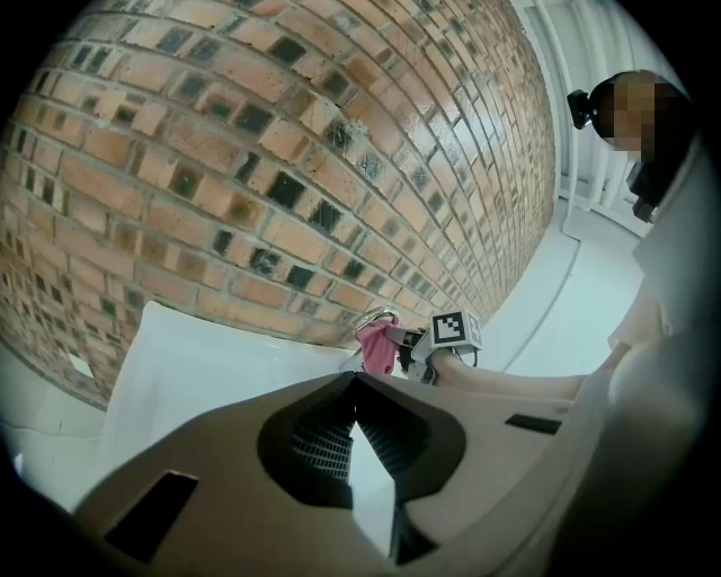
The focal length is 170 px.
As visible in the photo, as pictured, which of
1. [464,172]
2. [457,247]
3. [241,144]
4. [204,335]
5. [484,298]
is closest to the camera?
[241,144]

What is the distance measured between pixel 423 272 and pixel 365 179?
1.022 feet

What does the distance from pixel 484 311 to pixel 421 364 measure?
1.131 m

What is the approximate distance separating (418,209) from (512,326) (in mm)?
1556

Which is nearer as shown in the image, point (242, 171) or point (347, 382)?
point (347, 382)

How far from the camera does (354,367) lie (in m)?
0.459

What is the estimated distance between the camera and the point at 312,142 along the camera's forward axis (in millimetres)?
208

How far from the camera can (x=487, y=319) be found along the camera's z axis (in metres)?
1.251

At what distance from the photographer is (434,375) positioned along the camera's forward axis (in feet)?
0.865

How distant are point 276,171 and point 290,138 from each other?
0.179 feet

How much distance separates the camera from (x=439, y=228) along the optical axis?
41.8 cm

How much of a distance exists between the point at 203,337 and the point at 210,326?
0.027m

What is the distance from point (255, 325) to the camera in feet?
1.092

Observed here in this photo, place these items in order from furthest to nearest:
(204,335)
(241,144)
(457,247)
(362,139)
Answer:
(457,247) → (204,335) → (362,139) → (241,144)

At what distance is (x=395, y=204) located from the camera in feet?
1.072

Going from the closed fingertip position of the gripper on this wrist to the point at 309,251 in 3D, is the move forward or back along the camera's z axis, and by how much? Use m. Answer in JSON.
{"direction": "forward", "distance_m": 0.194}

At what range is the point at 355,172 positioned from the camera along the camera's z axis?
261 millimetres

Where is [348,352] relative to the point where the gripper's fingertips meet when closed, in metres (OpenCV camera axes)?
(-0.041, 0.162, 0.413)

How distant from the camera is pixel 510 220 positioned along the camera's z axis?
1.972ft

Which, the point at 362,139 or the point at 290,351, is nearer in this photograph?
the point at 362,139

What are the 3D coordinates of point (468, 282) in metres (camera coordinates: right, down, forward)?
(0.475, -0.012, 0.667)

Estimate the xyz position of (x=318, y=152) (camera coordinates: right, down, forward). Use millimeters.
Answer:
(-63, -205, 220)

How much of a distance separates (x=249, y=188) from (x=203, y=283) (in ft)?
0.606

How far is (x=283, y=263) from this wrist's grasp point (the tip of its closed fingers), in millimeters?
252

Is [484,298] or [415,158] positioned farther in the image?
[484,298]

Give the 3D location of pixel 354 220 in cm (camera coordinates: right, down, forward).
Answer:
(-0.9, -12.3, 30.9)

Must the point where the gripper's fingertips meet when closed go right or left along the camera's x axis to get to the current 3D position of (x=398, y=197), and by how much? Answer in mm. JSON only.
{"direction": "right", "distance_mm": 72}
